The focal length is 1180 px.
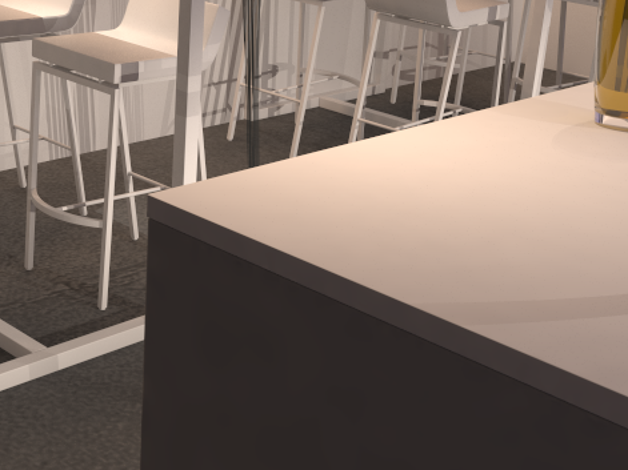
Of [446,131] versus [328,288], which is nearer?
[328,288]

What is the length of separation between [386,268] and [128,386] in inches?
82.7

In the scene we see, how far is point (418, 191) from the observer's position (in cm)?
130

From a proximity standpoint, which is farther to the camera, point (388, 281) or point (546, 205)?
point (546, 205)

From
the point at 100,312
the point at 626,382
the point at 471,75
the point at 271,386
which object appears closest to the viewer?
the point at 626,382

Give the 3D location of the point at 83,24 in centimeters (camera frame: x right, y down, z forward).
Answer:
(-93, -85, 471)

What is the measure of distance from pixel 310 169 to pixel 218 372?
270mm

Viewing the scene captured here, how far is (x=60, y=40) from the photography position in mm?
3490

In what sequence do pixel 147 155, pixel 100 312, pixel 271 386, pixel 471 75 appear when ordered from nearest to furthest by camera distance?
pixel 271 386 < pixel 100 312 < pixel 147 155 < pixel 471 75

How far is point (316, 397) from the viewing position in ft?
3.67

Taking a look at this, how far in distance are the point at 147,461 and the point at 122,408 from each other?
5.53 ft

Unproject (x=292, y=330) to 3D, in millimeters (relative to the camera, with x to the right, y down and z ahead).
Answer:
(-21, 91, 1121)

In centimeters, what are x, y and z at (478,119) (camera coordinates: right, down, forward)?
(22, -15, 160)

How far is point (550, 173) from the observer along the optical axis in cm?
140

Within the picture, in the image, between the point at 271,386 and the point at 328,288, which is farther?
the point at 271,386

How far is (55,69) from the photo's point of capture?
345 cm

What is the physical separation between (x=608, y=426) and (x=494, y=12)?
3823mm

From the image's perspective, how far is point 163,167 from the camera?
4819 mm

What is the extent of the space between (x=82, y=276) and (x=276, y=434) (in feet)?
8.68

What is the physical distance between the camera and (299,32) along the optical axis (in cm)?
539

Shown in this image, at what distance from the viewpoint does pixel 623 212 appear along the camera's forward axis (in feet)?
4.23

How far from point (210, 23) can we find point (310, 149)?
5.73 ft

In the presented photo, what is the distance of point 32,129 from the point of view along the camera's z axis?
141 inches
